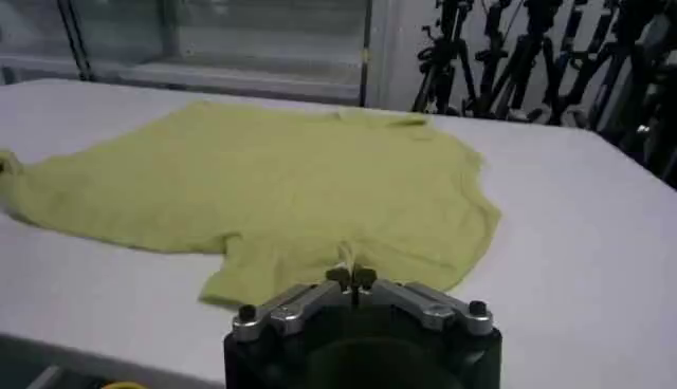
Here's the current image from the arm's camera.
**For pixel [480, 254] and pixel [33, 61], which is farther from the camera?**
pixel [33, 61]

**Which one is less deep in the scene, pixel [199, 338] or pixel [537, 207]?**
pixel [199, 338]

**Pixel [472, 266]: more than 20 centimetres from the lens or not? (Y/N)**
Y

